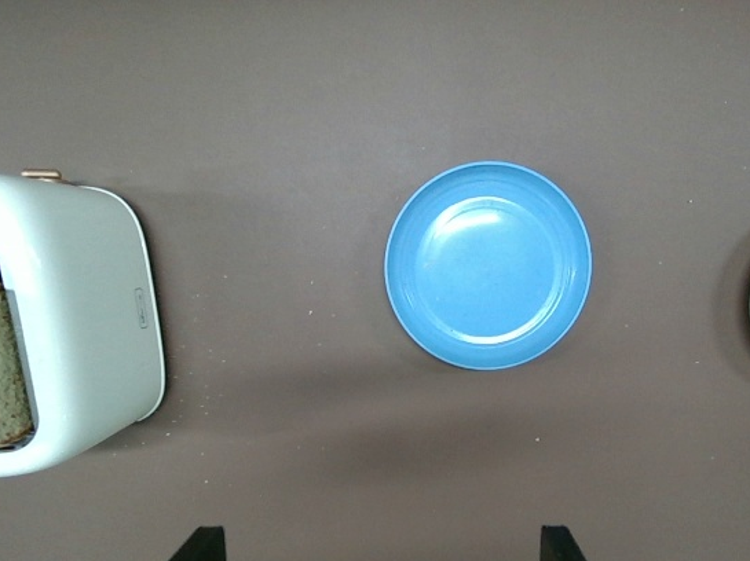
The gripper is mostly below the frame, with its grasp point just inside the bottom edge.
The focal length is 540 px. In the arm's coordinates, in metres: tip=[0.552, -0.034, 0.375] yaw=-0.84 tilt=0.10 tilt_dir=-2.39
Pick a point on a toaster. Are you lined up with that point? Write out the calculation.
Toaster: pixel (72, 330)
Spot straight below the gripper: (406, 332)
Error right in the picture: about -0.244 m
Error up in the picture: about 0.028 m
Picture right, in the arm's axes = (cos(yaw), sin(yaw)) = (cos(-0.84), sin(-0.84)) = (0.667, -0.745)
Picture up, in the arm's axes = (-sin(yaw), cos(yaw)) = (0.745, 0.667)
Move = error right * picture right + error up * picture up = -0.244 * (0.667, -0.745) + 0.028 * (0.745, 0.667) = (-0.142, 0.200) m
Goal = tip + move = (0.552, -0.034) + (-0.142, 0.200) = (0.410, 0.166) m
Length of the move = sqrt((-0.142)^2 + 0.200^2) = 0.245 m
Lined up (within 0.02 m)? 0.245 >= 0.02, so no
